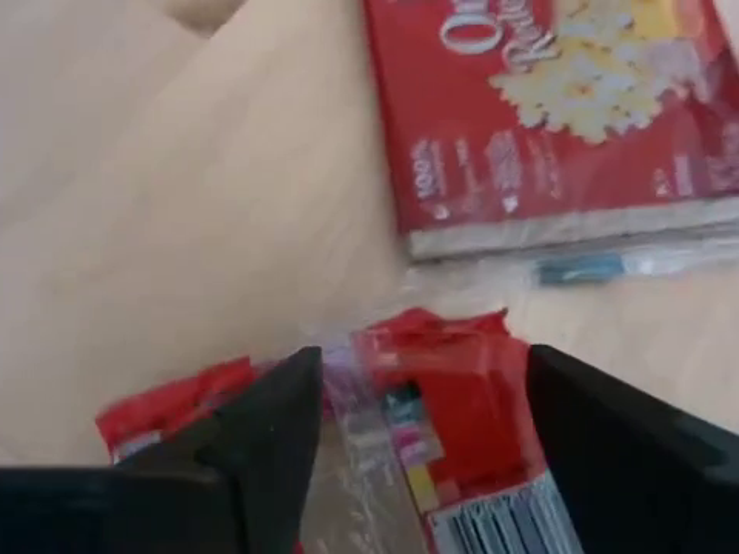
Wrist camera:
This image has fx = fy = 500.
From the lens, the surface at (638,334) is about 13 centimetres away.
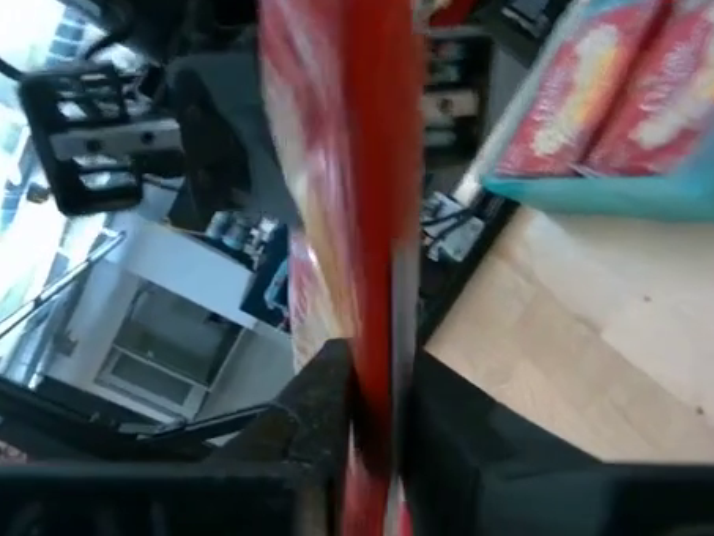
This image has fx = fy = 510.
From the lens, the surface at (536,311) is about 43 centimetres away.
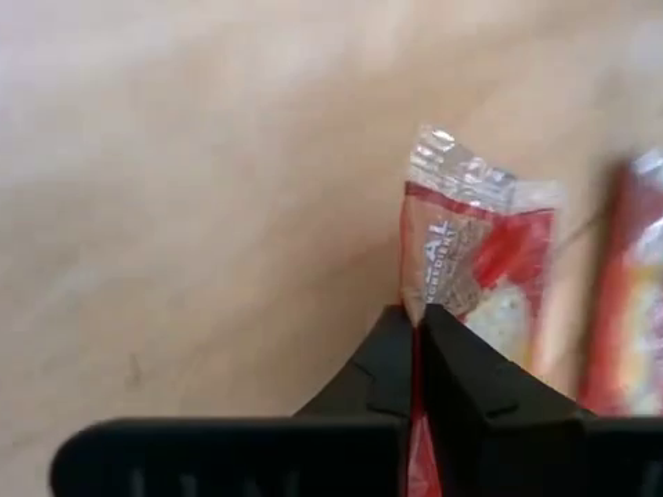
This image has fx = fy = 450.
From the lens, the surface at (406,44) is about 14 centimetres away.
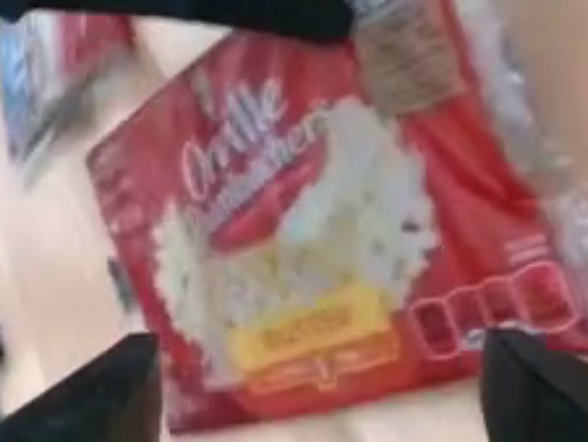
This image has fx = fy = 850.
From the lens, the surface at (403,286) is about 20 centimetres away.
